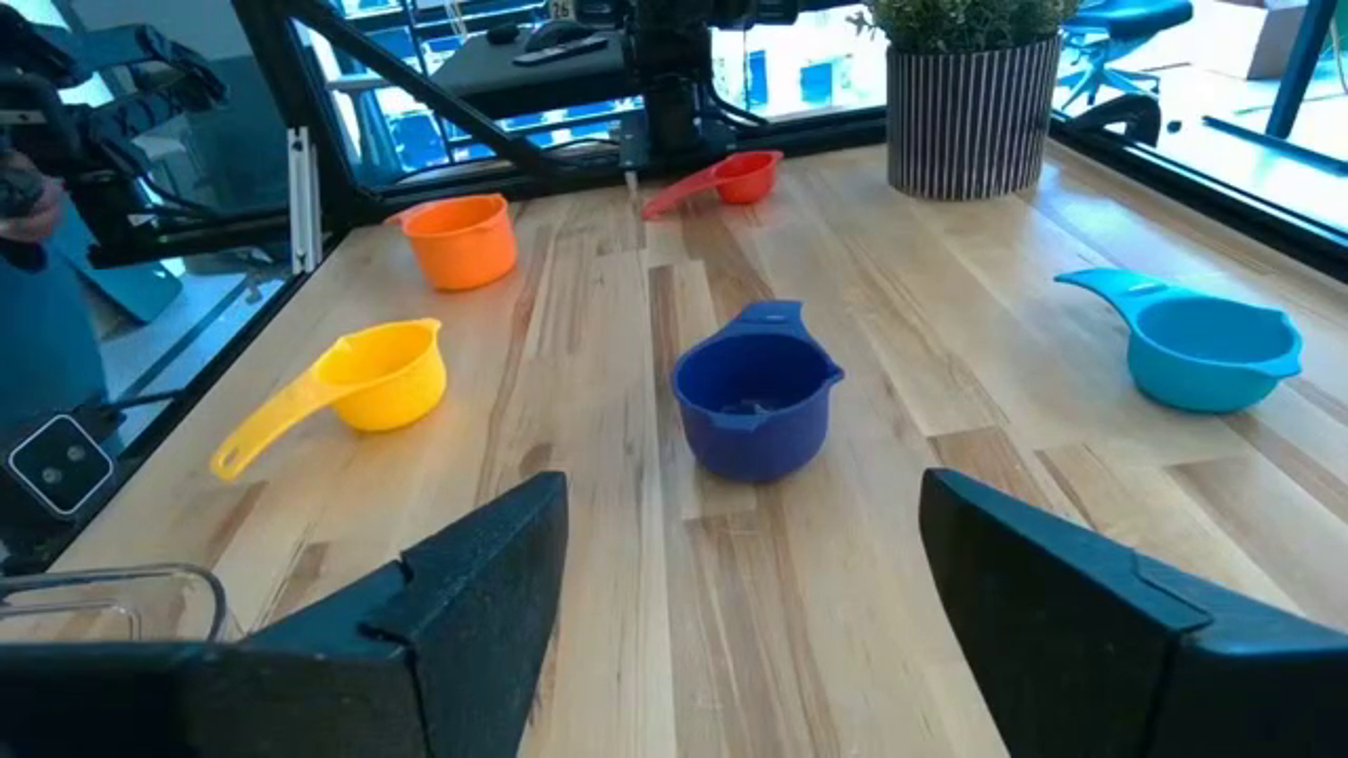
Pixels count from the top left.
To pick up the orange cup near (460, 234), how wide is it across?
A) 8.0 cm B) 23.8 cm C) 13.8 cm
A
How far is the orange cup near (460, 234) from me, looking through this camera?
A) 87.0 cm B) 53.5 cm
B
